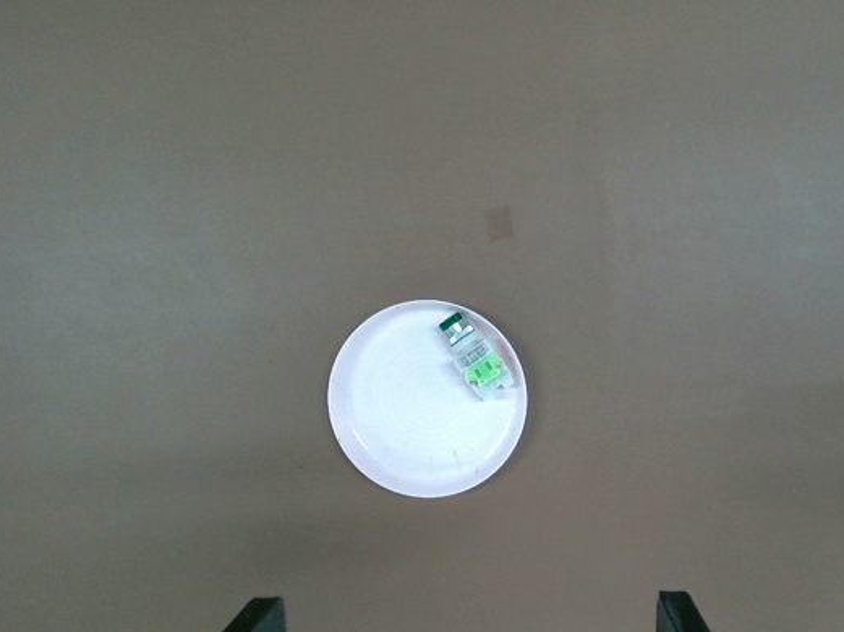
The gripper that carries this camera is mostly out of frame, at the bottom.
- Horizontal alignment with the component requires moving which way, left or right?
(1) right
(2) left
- 2
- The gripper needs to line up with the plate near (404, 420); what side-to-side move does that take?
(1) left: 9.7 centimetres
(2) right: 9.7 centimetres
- 1
